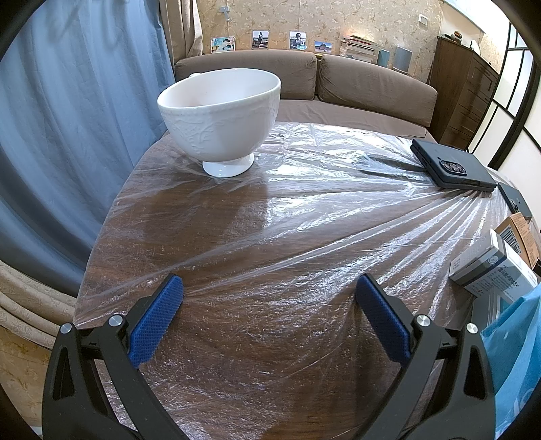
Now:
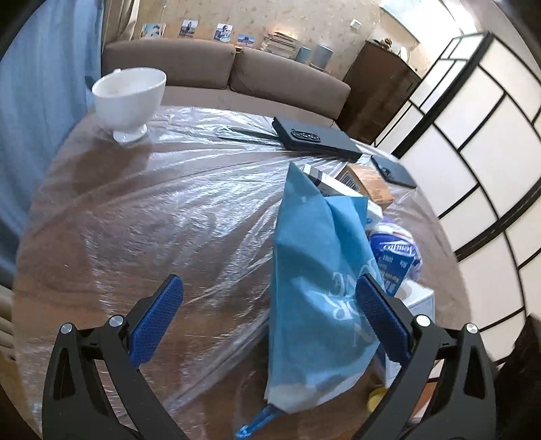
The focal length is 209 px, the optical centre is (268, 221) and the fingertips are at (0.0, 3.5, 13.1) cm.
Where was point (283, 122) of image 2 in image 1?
[425, 148]
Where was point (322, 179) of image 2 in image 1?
[506, 253]
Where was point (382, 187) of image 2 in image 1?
[532, 243]
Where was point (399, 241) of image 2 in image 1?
out of view
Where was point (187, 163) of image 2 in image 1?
[334, 219]
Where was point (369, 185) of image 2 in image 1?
[527, 245]
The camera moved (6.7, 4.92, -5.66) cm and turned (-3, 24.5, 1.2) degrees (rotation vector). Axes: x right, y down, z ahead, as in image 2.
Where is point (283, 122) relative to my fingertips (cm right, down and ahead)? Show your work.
Same point in image 1: (425, 148)
Lens distortion: too large to triangulate
Depth by eye ≈ 27.3 cm
Right of the camera ≈ 2.2 cm
Down from the camera ≈ -14.0 cm
Offset = (right, down, depth) - fingertips = (2.2, -14.0, 27.3) - (0.0, 3.5, 13.1) = (2.2, -17.5, 14.2) cm
Between the fingers? no
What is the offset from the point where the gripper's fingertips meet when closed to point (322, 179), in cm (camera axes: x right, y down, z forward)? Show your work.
Same point in image 1: (506, 253)
Lens distortion: too large to triangulate
Depth by eye ≈ 17.1 cm
Right of the camera ≈ 4.6 cm
Down from the camera ≈ -3.6 cm
Offset = (right, down, depth) - fingertips = (4.6, -3.6, 17.1) - (0.0, 3.5, 13.1) = (4.6, -7.1, 4.0) cm
Between the fingers? no
